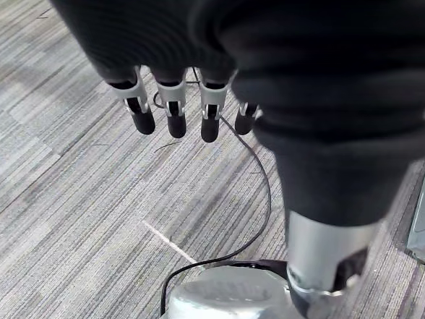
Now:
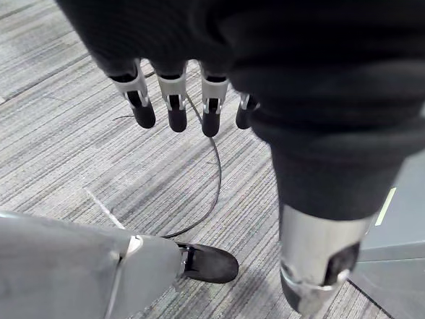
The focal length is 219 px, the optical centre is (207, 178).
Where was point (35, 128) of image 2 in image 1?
[90, 175]
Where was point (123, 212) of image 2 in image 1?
[182, 238]
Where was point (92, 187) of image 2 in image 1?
[149, 219]
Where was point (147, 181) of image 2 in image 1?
[197, 203]
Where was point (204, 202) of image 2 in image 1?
[257, 214]
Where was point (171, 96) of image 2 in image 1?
moved
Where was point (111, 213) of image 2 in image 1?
[171, 240]
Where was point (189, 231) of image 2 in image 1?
[248, 247]
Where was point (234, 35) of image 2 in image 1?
on the gripper
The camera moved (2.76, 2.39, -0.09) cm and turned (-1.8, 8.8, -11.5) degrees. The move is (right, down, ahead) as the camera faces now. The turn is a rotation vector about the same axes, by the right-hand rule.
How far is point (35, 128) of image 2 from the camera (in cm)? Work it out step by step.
In image 1: (90, 175)
Lens distortion: small
With the camera's turn undone = (90, 175) rotated by (1.8, -8.8, 11.5) degrees = (46, 138)
Parallax in x = 46 - 35 = 11 px
Pixels from centre = 46 - 207 = -161 px
Depth = (focal length · move right - pixels from centre · move ahead) / parallax = (219 · 2.76 - (-161) · (-0.09)) / 11 = (604.44 - 14.49) / 11 = 589.95 / 11 = 53.6 cm
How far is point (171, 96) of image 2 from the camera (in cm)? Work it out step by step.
In image 1: it moved, so can't triangulate
Depth ≈ 16.5 cm
